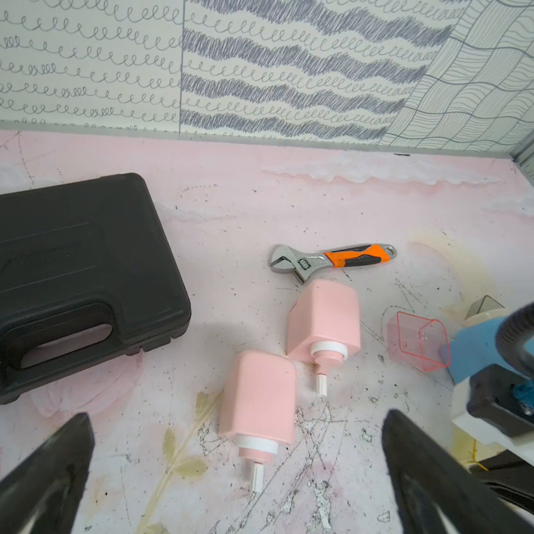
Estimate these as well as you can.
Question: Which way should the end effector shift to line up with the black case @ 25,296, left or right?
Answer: left

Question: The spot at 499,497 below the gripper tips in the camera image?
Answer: Yes

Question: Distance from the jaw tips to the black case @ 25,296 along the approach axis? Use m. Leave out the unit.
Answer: 0.157

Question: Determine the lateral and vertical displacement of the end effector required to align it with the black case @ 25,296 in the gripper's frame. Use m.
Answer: left 0.185, then down 0.057

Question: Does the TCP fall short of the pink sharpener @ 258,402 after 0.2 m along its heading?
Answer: No

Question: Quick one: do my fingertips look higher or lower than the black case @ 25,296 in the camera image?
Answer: Lower

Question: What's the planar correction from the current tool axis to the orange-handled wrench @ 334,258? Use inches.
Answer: right 5.3, then down 3.9

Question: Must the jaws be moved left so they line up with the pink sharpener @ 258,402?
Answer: No

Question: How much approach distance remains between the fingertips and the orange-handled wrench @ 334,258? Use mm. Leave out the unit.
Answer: 310

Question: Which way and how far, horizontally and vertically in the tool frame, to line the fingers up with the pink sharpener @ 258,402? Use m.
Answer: right 0.017, then down 0.118

